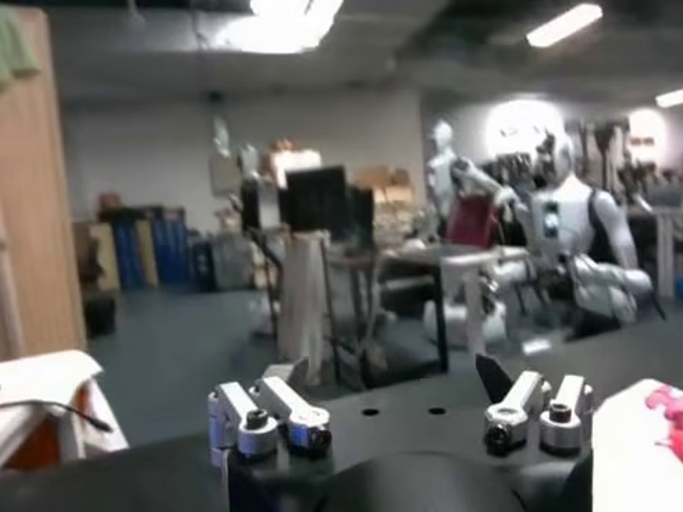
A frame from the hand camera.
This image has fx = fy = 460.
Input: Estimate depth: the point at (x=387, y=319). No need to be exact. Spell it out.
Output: thirteen feet
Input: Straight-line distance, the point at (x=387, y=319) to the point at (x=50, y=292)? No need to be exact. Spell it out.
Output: eight feet
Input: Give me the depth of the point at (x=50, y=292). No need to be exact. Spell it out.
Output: seven feet
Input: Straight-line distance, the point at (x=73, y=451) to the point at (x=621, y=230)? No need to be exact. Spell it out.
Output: six feet
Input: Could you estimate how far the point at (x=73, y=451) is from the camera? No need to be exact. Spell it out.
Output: three feet
